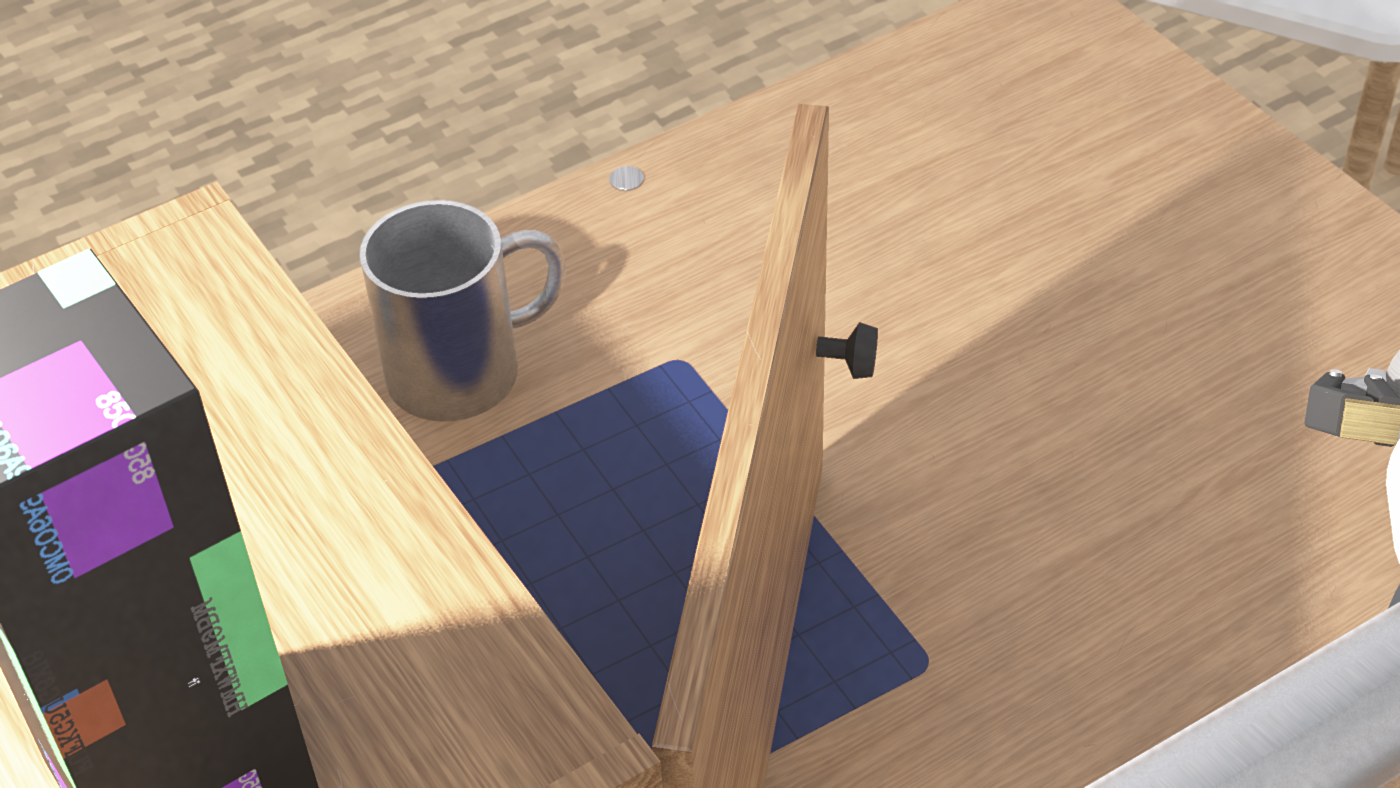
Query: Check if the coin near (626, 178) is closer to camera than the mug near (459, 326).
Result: no
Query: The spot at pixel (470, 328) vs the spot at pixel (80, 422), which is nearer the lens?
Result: spot at pixel (80, 422)
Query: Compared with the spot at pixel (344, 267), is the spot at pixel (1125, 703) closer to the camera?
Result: yes
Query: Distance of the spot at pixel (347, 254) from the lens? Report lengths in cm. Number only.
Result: 232.6
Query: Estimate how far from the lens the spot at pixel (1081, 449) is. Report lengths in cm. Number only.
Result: 114.1
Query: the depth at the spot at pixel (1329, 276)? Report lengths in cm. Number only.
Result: 122.4
